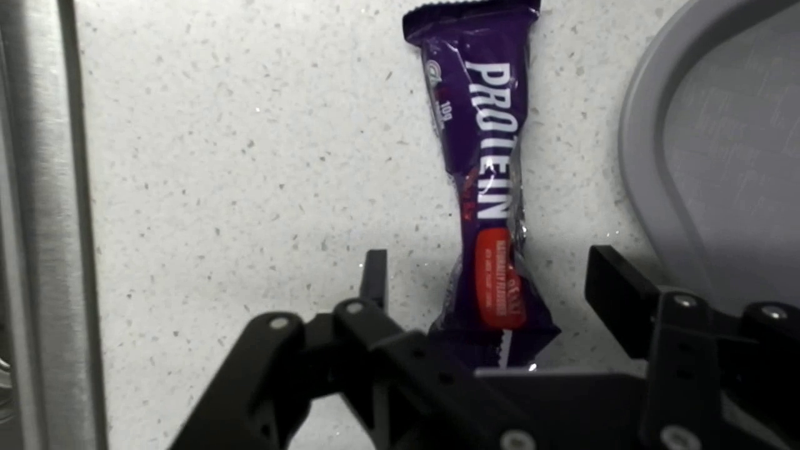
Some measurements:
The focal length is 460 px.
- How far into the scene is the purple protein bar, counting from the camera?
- The depth is 158mm.
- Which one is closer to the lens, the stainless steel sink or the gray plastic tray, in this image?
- Going with the gray plastic tray.
